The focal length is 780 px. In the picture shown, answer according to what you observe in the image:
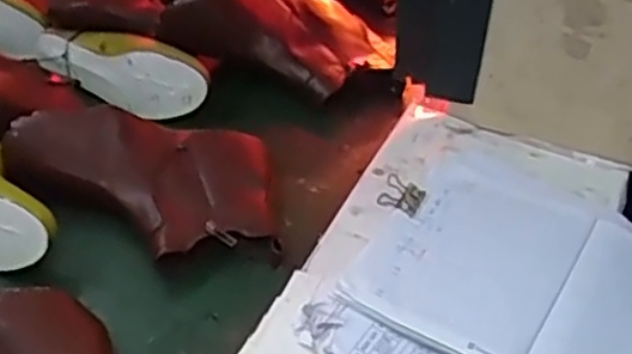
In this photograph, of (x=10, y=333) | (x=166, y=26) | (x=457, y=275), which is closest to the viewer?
(x=10, y=333)

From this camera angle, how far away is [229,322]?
66.3cm

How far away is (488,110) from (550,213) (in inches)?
5.45

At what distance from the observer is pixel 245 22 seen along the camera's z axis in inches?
35.15

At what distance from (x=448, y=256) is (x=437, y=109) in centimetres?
20.9

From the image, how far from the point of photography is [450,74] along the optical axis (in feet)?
2.679

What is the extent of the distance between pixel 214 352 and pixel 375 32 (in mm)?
508

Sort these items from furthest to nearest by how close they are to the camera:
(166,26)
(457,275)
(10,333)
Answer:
(166,26)
(457,275)
(10,333)

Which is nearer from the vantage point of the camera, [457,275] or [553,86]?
[457,275]

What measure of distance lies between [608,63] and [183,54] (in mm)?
443

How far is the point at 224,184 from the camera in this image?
0.749m

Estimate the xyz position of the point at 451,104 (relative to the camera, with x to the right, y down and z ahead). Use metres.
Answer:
(0.140, -0.074, 0.808)

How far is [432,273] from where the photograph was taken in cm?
65.3

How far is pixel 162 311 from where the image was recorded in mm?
674

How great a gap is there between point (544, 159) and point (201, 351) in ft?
1.264

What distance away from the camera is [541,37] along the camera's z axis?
756 mm

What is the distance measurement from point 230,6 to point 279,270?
0.327 metres

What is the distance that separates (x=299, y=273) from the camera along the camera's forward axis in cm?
65.7

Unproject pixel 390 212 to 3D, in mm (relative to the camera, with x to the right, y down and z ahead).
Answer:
(67, 32, 705)

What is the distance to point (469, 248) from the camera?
0.676 m

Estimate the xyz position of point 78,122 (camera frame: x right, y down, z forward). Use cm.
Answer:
(-23.1, -5.3, 75.5)

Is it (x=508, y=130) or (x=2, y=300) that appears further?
(x=508, y=130)

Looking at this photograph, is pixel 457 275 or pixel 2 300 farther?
pixel 457 275
